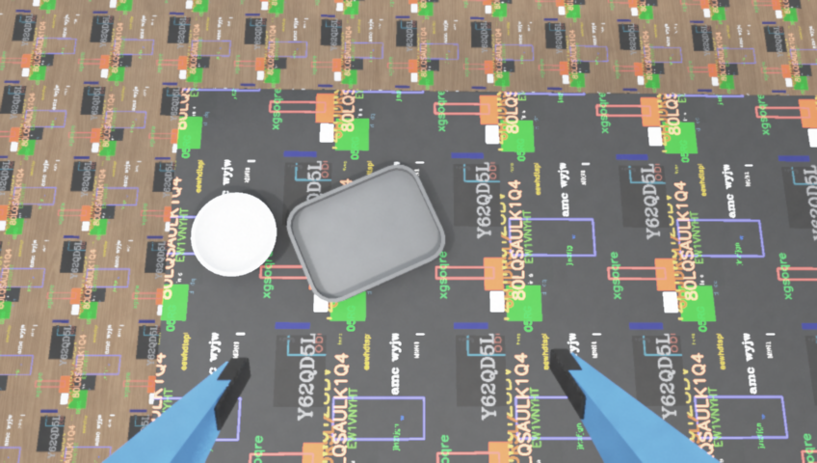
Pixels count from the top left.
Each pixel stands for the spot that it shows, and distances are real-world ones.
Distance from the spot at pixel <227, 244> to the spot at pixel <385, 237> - 15.3 centimetres
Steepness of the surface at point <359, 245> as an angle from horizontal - 0 degrees
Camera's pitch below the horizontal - 81 degrees
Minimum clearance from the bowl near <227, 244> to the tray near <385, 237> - 1.1 centimetres
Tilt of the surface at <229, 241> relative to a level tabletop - 0 degrees
